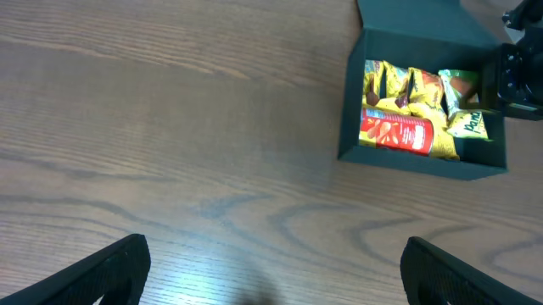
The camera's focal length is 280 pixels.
How far away from the viewer does the packet near (467, 127) sit? Report lengths in cm. 37.7 cm
how far left-right is the packet near (467, 127) relative to the hand
Report lengths in cm. Right: 26.7 cm
Compute the distance along the gripper's forward axis from the finger tips to the can. Report lengths in cm. 26.6 cm
Is the can to the gripper's left or to its right? Right
